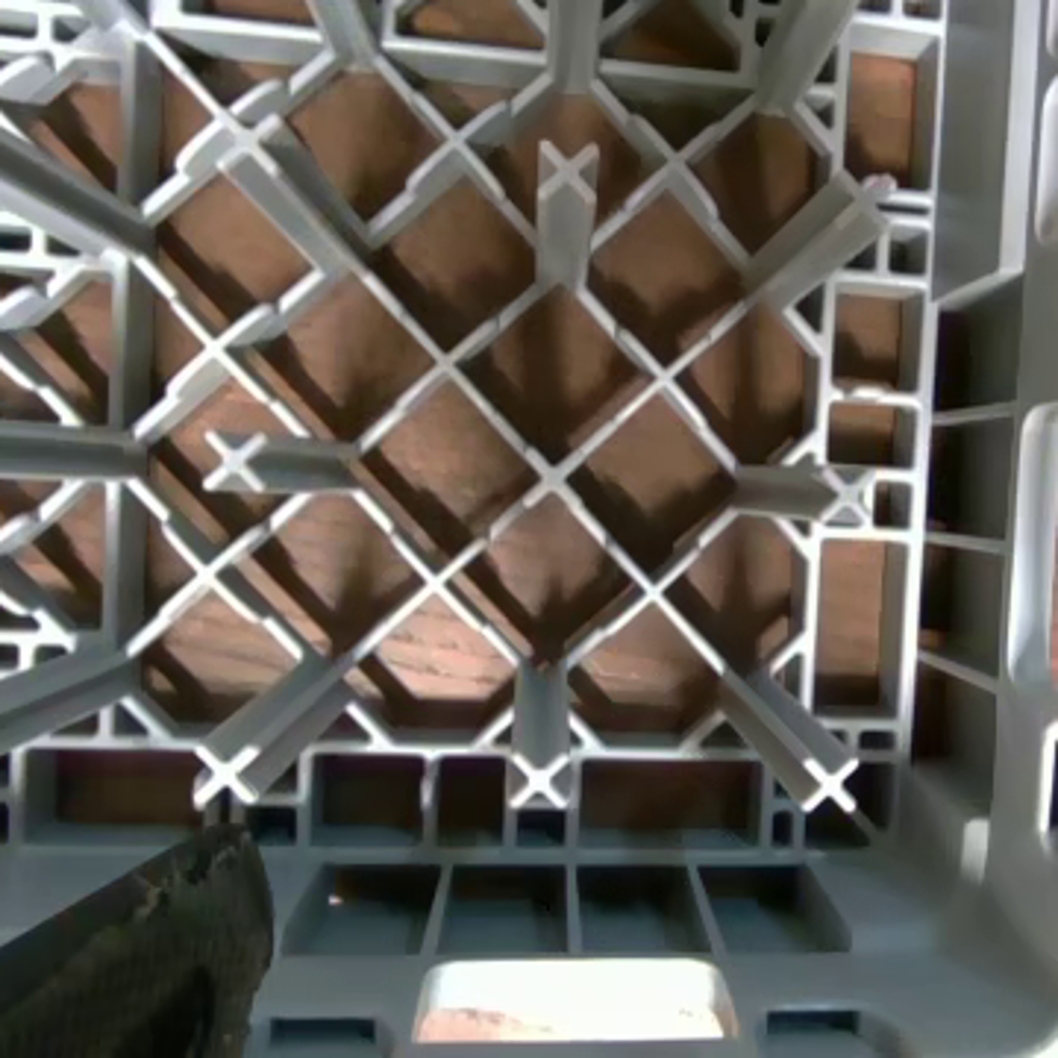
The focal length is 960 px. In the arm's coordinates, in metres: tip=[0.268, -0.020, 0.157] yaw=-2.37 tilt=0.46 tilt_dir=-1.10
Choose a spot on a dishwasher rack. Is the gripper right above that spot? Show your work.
Dishwasher rack: at (603, 589)
Where the gripper would land: (578, 643)
Offset right in the image ≈ 0.007 m
Offset up in the image ≈ 0.014 m
Image right, in the arm's axes = (cos(yaw), sin(yaw)) = (cos(-2.37), sin(-2.37)) = (-0.717, -0.697)
Image up, in the arm's axes = (-sin(yaw), cos(yaw)) = (0.697, -0.717)
Move = offset right × image right + offset up × image up = 0.007 × (-0.717, -0.697) + 0.014 × (0.697, -0.717) = (0.005, -0.015) m
Goal = tip + move = (0.268, -0.020) + (0.005, -0.015) = (0.273, -0.035) m
Length of the move = √(0.005² + (-0.015)²) = 0.016 m
Lined up (within 0.02 m)? 0.016 < 0.02, so yes
